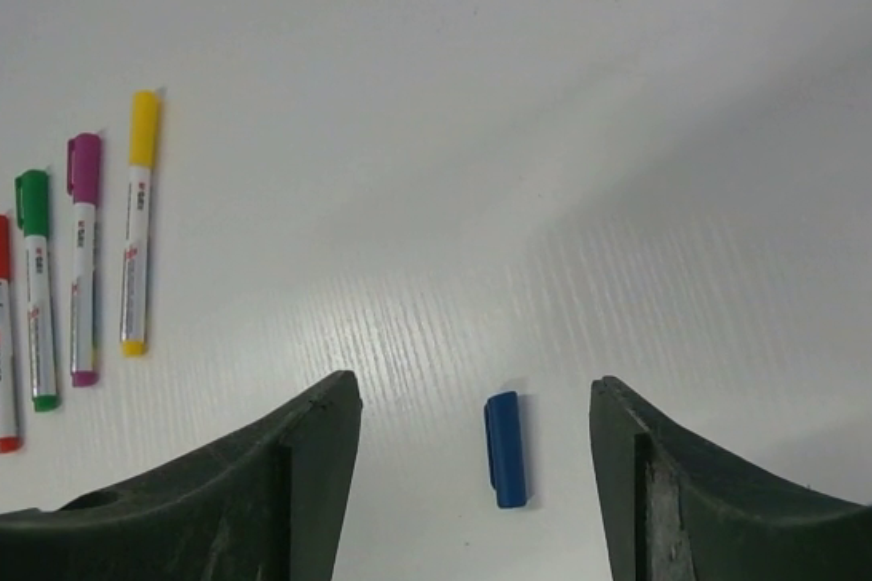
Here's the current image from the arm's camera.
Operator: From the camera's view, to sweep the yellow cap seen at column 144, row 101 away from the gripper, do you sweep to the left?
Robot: yes
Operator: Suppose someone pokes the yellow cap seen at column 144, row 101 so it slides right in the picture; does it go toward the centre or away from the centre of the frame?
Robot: toward the centre
